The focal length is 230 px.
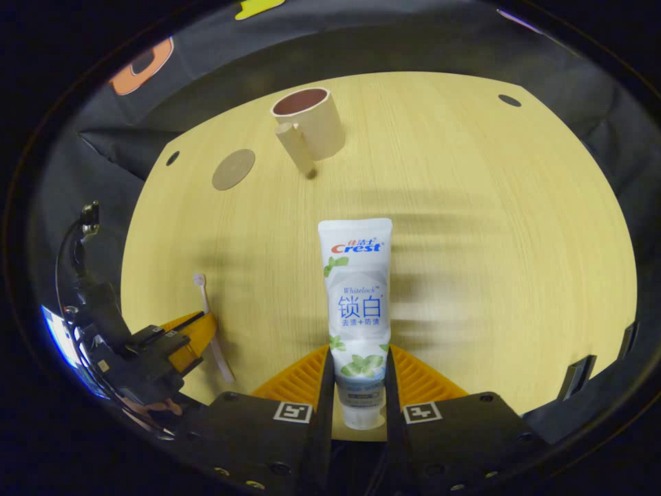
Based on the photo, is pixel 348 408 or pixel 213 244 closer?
pixel 348 408

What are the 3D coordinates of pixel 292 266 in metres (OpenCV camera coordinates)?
(-0.045, 0.025, 0.261)

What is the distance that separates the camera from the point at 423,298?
0.21 metres

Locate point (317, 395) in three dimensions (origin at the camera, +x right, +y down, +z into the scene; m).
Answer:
(-0.009, 0.077, 0.082)

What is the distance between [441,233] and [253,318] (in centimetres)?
25.3

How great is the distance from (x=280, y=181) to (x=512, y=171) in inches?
13.45

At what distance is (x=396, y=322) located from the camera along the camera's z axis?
0.21 metres

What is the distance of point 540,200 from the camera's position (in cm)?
19.1

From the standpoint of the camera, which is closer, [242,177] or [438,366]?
[438,366]

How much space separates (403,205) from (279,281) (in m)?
0.18

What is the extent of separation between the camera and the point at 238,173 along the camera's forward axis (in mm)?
344

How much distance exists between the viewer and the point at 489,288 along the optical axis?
19.0 cm

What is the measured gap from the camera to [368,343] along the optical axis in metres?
0.12

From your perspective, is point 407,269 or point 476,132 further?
point 476,132

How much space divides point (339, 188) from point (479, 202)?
0.18m

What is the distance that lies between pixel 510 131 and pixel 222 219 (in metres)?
0.51

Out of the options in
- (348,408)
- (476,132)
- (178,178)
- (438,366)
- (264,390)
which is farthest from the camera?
(178,178)

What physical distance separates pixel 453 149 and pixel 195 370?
1.846 ft

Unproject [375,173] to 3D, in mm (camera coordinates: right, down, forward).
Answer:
(57, -112, 272)

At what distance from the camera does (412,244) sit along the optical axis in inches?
9.06

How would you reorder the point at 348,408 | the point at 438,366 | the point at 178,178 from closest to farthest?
the point at 348,408 < the point at 438,366 < the point at 178,178

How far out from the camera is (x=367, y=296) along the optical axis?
0.12 m

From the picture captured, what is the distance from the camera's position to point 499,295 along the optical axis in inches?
7.23
